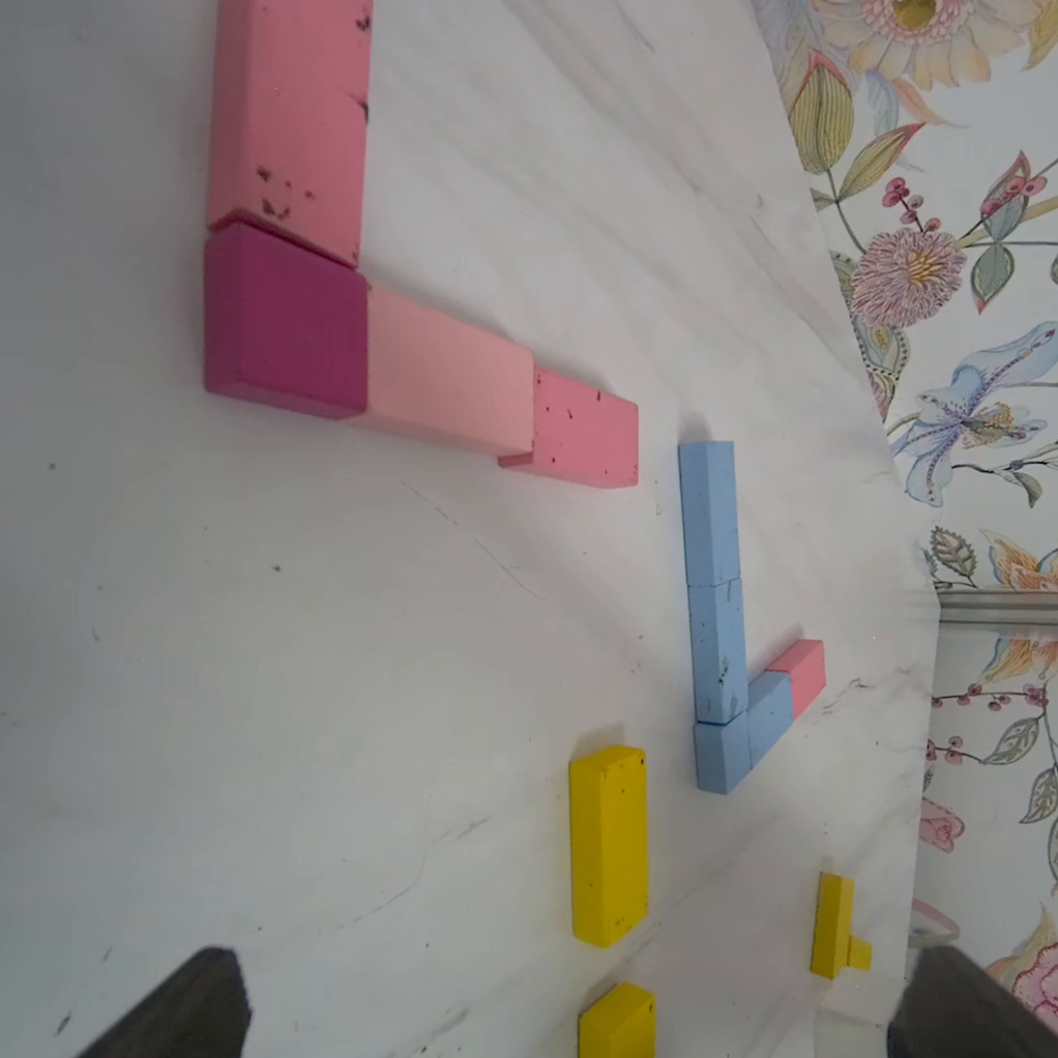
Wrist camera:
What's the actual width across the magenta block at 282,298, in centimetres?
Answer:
3
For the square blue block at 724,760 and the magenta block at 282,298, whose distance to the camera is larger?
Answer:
square blue block
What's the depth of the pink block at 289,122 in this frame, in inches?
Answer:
6
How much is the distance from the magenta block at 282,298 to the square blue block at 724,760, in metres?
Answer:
0.25
